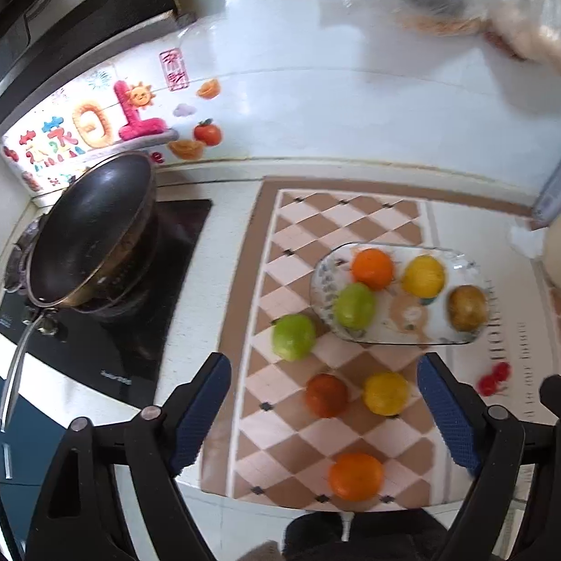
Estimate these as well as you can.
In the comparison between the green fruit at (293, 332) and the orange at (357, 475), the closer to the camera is the orange.
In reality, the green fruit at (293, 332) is 5 cm wide.
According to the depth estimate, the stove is 36 cm from the camera.
